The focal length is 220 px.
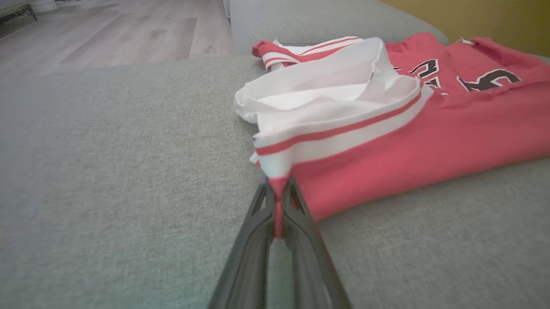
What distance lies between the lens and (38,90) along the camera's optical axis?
0.217 m

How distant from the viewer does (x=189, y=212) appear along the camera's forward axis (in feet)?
0.358

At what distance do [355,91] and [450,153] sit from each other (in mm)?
72

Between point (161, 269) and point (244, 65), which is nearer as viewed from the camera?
point (161, 269)

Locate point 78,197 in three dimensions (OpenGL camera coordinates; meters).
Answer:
(-0.108, -0.023, -0.115)

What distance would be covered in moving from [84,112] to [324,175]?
0.201 metres

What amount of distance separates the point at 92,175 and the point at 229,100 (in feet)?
0.359

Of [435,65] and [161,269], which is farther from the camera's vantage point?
[435,65]

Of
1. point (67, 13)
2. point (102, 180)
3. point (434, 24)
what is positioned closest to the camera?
point (102, 180)

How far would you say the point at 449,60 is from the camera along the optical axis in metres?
0.242

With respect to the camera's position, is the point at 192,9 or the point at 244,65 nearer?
the point at 244,65

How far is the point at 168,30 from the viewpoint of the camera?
1642mm

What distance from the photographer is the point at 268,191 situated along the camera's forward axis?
0.305 ft

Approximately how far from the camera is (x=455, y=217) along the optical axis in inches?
4.32

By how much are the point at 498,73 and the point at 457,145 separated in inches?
6.26

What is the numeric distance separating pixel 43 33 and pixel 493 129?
8.515ft

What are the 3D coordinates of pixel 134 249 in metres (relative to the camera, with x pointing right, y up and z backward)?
(-0.064, -0.044, -0.095)

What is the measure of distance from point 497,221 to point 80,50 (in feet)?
6.354

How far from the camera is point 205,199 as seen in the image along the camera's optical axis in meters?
0.115

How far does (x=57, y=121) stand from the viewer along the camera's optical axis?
0.556ft

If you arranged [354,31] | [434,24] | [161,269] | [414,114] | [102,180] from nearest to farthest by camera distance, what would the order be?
[161,269] → [102,180] → [414,114] → [354,31] → [434,24]

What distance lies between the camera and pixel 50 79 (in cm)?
23.6

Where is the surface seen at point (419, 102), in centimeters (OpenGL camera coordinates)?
(10.0, 3.6, -14.9)
